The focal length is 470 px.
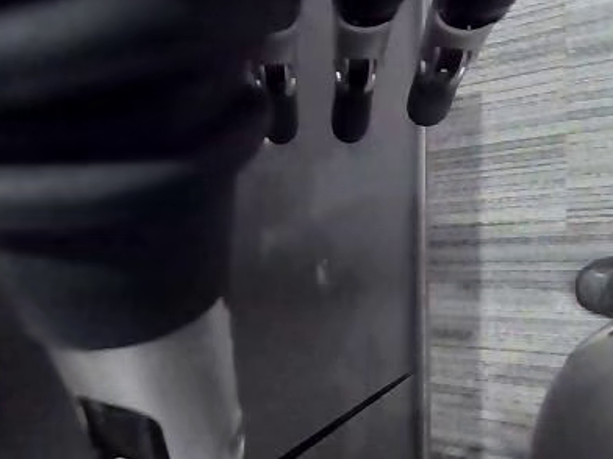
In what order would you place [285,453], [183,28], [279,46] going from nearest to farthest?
[183,28]
[279,46]
[285,453]

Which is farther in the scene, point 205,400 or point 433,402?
point 433,402

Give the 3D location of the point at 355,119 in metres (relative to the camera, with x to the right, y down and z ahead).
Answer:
(0.017, -0.038, 0.165)

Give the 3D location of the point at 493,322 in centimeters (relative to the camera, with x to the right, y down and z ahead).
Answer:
(23.6, 11.9, 60.9)

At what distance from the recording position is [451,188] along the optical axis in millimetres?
654

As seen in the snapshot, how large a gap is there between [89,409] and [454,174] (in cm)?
63.8

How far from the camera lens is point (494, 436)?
59.3 cm

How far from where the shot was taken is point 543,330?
58.3 cm

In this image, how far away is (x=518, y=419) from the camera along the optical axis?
1.915 ft

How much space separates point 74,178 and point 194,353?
32 mm

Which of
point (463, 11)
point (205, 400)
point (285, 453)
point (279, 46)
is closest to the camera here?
point (205, 400)

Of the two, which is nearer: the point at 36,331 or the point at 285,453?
the point at 36,331

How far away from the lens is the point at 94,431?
70 millimetres

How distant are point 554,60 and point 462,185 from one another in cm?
18.1

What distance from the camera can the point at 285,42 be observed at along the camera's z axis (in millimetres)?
130

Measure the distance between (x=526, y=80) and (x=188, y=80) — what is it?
66.6 centimetres

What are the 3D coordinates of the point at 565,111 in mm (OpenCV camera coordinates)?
(312, -142, 600)

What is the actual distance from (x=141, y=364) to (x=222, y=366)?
0.055 feet

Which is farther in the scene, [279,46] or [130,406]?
[279,46]

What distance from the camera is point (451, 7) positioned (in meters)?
0.100

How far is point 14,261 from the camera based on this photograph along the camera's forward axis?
5.4 centimetres

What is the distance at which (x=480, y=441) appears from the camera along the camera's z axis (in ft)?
1.970

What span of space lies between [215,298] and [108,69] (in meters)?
0.035
